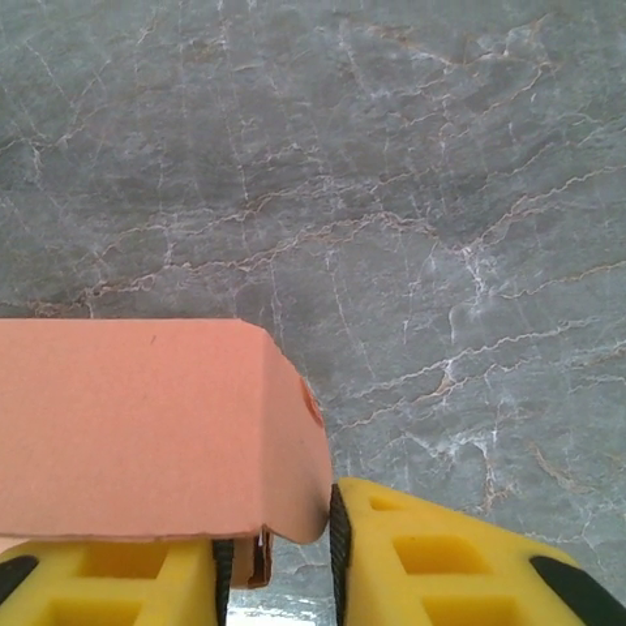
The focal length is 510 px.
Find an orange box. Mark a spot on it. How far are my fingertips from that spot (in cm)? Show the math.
Where the fingertips would meet: pixel (283, 500), depth ≈ 9.3 cm
Orange box: pixel (11, 431), depth ≈ 6.9 cm
Forward = object depth - fingertip depth = 6.9 - 9.3 = -2.4 cm
Right of the fingertips ≈ -3.7 cm
Down from the fingertips ≈ -1.8 cm
Total distance = √(forward² + right² + down²) = √((-2.4)² + (-3.7)² + (-1.8)²) = 4.8 cm
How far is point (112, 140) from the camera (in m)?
0.195
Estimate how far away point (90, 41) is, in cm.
19.4
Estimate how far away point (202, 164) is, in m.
0.195
